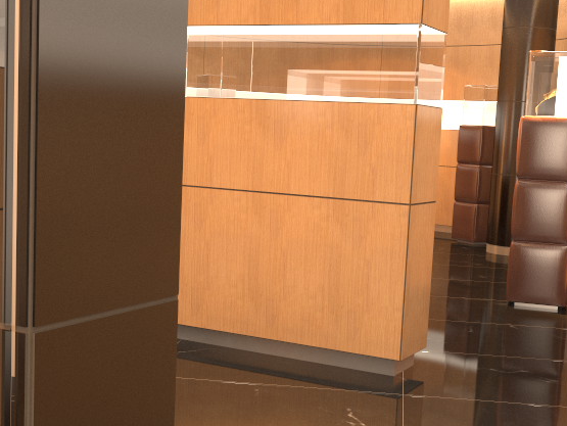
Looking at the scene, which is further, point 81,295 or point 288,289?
point 288,289

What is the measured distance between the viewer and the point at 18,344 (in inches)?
57.0

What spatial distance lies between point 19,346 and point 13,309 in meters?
0.06

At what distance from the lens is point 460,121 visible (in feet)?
41.2

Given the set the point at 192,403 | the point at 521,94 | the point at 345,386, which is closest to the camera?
the point at 192,403

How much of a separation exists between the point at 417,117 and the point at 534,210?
2.71 metres

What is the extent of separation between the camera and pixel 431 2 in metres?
4.69

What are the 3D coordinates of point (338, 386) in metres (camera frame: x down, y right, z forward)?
(0.89, 0.28, 4.58)

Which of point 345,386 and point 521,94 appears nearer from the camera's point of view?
point 345,386

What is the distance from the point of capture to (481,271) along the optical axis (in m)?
9.02

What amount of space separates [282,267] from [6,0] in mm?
3761

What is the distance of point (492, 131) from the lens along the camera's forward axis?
11258 mm

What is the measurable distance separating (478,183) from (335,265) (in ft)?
22.1

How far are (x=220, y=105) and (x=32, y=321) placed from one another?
3.84 meters

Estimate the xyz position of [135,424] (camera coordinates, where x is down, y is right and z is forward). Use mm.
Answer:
(396, -277, 1695)

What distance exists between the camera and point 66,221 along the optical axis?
149 centimetres

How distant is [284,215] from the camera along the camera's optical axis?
5.04 meters

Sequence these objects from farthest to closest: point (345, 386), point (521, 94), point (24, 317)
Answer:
point (521, 94) → point (345, 386) → point (24, 317)

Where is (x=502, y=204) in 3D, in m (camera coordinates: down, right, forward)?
(-0.09, 2.53, 10.42)

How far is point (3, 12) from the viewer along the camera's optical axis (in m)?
1.37

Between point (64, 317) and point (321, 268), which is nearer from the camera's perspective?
point (64, 317)

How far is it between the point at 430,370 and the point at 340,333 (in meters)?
0.56

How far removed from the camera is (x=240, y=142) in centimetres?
515
